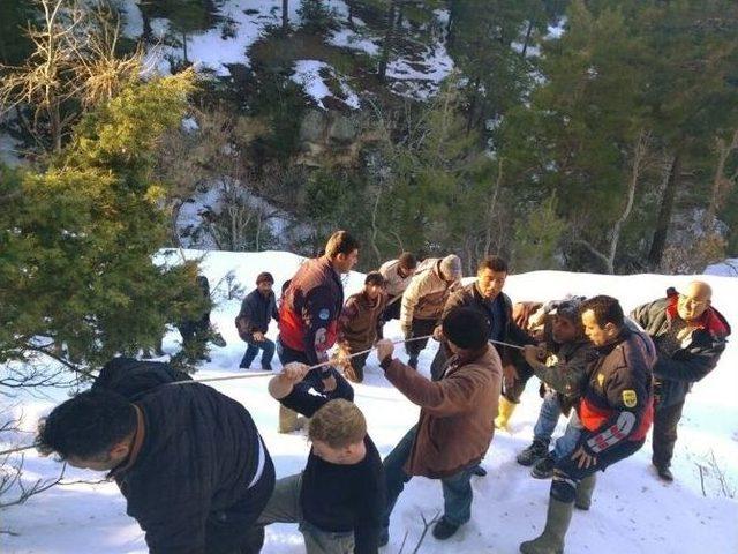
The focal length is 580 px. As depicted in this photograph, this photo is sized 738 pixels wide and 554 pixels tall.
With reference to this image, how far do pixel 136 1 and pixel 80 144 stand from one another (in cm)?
2644

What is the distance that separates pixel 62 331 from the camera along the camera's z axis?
424 centimetres

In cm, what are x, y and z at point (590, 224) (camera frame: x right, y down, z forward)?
(818, -193, 2128)

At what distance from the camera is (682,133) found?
759 inches

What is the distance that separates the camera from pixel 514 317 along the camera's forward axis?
497cm

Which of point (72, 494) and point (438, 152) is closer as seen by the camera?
point (72, 494)

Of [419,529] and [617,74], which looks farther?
[617,74]

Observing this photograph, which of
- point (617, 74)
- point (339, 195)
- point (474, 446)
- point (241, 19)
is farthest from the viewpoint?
point (241, 19)

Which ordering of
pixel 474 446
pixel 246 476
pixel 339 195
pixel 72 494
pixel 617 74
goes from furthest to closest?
pixel 339 195 → pixel 617 74 → pixel 72 494 → pixel 474 446 → pixel 246 476

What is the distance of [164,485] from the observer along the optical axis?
212cm

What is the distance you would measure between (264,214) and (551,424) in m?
21.8

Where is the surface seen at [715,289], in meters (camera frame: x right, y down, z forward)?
(5.98, 0.21, 9.96)

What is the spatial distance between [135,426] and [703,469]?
16.5 feet

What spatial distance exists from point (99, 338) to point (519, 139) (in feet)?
61.3

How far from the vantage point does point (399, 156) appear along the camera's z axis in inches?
965

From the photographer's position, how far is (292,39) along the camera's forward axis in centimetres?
2983

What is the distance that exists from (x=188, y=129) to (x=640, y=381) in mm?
21303

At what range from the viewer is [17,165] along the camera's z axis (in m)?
4.19

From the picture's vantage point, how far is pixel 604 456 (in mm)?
3479

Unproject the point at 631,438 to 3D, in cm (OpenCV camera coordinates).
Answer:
(156, 96, 343)

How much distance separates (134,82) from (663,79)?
19.0 metres

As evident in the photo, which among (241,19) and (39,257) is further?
(241,19)

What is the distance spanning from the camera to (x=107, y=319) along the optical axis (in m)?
4.51
